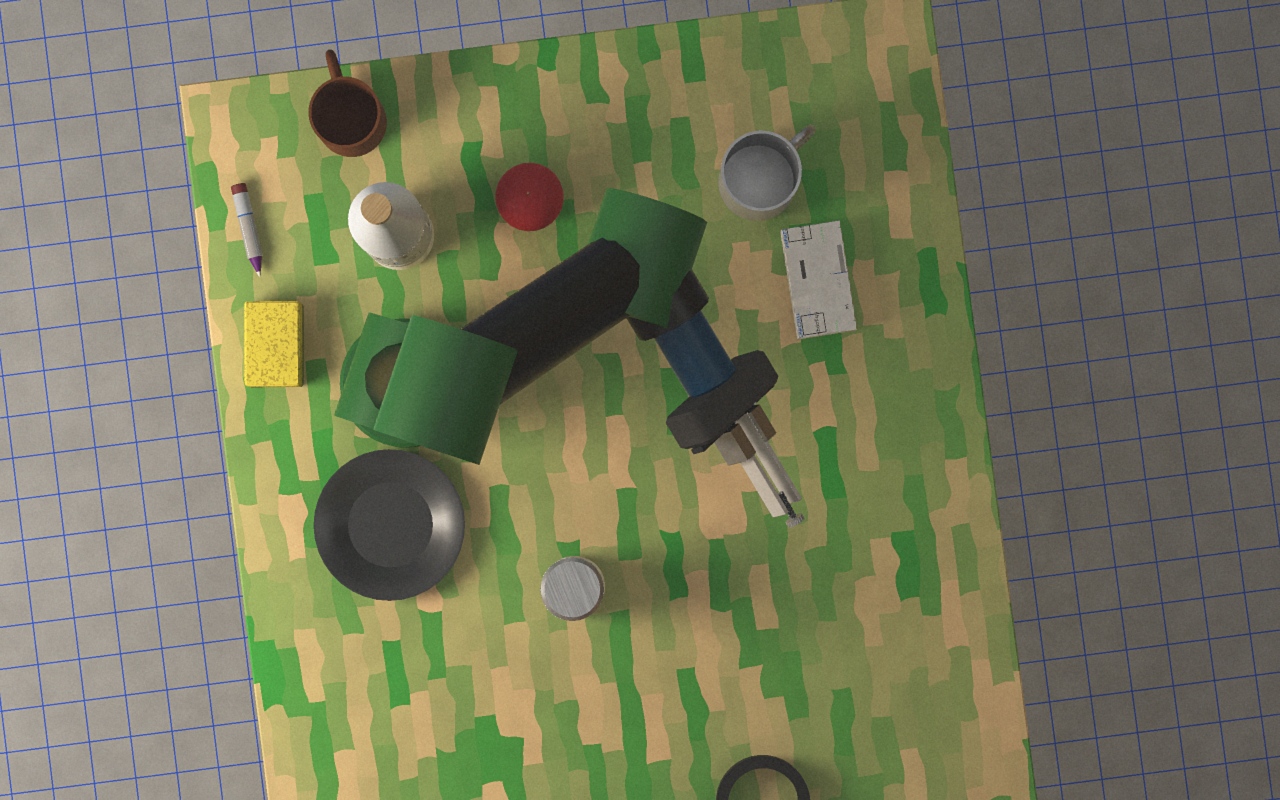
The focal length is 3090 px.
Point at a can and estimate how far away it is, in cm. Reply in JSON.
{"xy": [573, 588], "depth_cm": 321.8}
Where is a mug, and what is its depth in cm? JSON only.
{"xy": [762, 173], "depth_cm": 335.1}
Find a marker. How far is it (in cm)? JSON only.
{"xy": [247, 225], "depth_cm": 333.6}
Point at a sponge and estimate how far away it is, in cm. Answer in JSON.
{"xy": [273, 344], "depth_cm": 331.0}
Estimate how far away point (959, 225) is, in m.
3.35
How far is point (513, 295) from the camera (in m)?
2.97
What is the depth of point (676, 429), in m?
3.08
